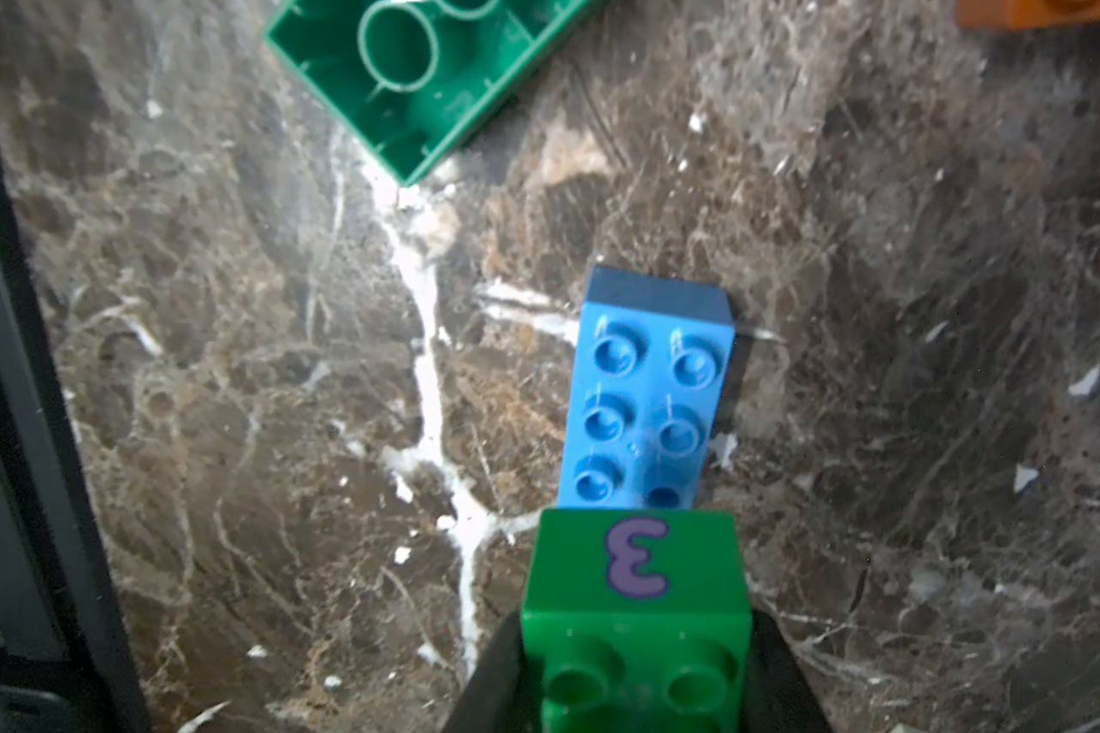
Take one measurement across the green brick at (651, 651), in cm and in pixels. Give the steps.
Actual size ≈ 3.0 cm
Edge pixels: (525, 650), (746, 653)
Size in the image = √((746 - 525)² + (653 - 650)²) = 221 px
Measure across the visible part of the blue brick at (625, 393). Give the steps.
Actual size ≈ 3.1 cm
Edge pixels: (571, 385), (717, 407)
Size in the image = √((717 - 571)² + (407 - 385)²) = 148 px
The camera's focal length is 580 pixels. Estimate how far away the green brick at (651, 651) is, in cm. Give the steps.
Depth = focal length · actual size / size in the image = 580 · 3.0 / 221 = 7.9 cm
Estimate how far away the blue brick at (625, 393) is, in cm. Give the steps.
Depth = focal length · actual size / size in the image = 580 · 3.1 / 148 = 12.1 cm
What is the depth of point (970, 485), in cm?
15.3
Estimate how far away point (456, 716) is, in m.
0.070
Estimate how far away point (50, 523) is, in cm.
17.2
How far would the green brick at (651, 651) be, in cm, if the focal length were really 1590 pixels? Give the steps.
Depth = focal length · actual size / size in the image = 1590 · 3.0 / 221 = 21.6 cm
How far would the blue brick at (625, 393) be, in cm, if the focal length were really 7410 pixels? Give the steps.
Depth = focal length · actual size / size in the image = 7410 · 3.1 / 148 = 155.2 cm
